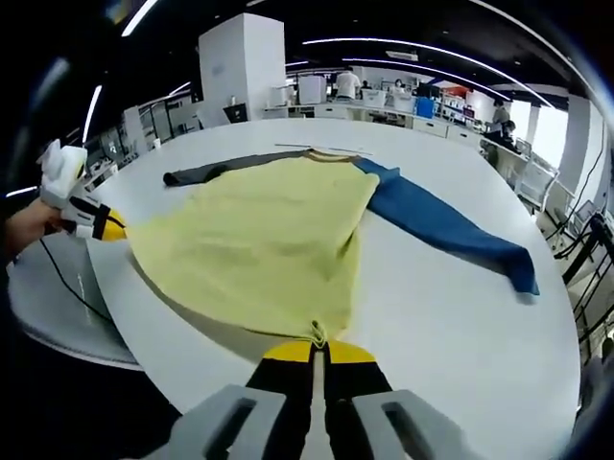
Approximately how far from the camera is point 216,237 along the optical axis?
227 millimetres

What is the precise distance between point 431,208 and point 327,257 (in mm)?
192

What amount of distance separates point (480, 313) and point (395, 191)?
0.225 m

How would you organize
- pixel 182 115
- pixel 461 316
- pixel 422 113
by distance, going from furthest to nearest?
1. pixel 182 115
2. pixel 422 113
3. pixel 461 316

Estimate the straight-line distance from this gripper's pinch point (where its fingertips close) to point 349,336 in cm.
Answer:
2.4

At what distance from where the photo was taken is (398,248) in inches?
8.25

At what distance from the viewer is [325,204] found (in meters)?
0.268

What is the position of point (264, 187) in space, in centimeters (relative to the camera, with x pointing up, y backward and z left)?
(10.0, -32.2, 8.7)

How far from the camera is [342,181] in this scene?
0.320m

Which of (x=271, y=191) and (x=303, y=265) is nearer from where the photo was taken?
(x=303, y=265)

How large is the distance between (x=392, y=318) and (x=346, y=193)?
19.3 cm

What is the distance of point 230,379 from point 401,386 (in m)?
0.122

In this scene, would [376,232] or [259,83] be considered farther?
[259,83]

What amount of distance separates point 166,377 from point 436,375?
0.702 ft

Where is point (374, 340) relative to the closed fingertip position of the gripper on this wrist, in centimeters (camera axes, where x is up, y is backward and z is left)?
(-1.6, -1.0, -3.3)

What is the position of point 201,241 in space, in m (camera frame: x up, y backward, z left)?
(0.006, -0.219, 0.139)

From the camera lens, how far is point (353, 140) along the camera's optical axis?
561 mm

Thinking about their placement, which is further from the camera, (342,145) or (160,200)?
(342,145)

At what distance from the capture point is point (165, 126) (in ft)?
12.950

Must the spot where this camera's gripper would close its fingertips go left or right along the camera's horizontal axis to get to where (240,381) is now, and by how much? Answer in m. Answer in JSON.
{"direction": "left", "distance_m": 0.066}

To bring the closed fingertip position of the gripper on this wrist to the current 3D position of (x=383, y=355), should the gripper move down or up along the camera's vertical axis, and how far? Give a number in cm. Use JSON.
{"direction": "down", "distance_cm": 2.5}

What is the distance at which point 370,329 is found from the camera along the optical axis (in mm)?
145

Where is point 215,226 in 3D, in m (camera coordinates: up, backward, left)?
(0.027, -0.247, 0.135)

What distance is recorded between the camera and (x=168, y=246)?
0.704ft

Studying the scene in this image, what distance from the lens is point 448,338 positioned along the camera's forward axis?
0.129 meters

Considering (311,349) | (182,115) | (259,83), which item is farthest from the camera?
(182,115)

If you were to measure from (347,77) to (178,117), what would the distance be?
15.509 feet
